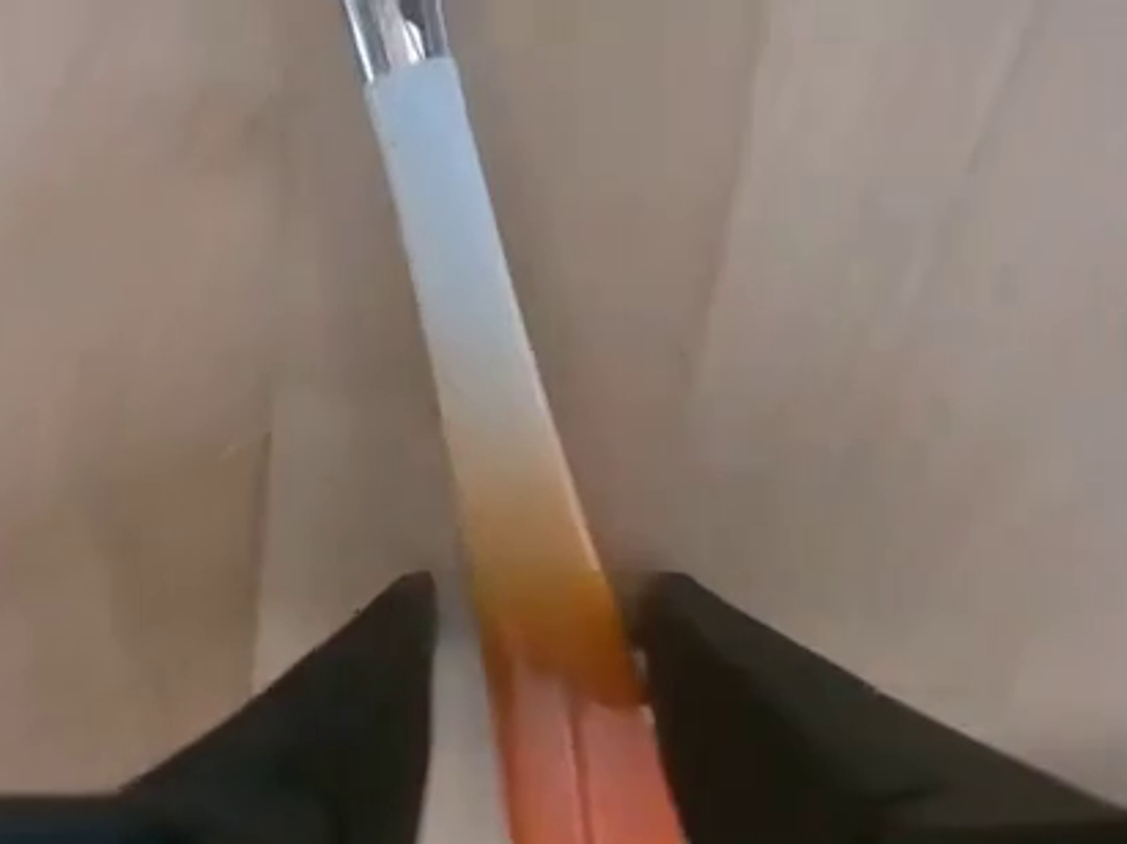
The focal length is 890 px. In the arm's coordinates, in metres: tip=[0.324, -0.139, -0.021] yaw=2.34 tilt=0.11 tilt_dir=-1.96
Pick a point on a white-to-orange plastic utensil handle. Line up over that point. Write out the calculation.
White-to-orange plastic utensil handle: at (489, 467)
Spot straight below the gripper: (528, 639)
Error right in the picture: about -0.006 m
Error up in the picture: about 0.025 m
Picture right, in the arm's axes = (cos(yaw), sin(yaw)) = (cos(2.34), sin(2.34)) = (-0.696, 0.718)
Picture up, in the arm's axes = (-sin(yaw), cos(yaw)) = (-0.718, -0.696)
Move = error right * picture right + error up * picture up = -0.006 * (-0.696, 0.718) + 0.025 * (-0.718, -0.696) = (-0.014, -0.022) m
Goal = tip + move = (0.324, -0.139) + (-0.014, -0.022) = (0.310, -0.161) m
Distance to move = sqrt((-0.014)^2 + (-0.022)^2) = 0.026 m
Already lined up (within 0.02 m)? 0.026 >= 0.02, so no
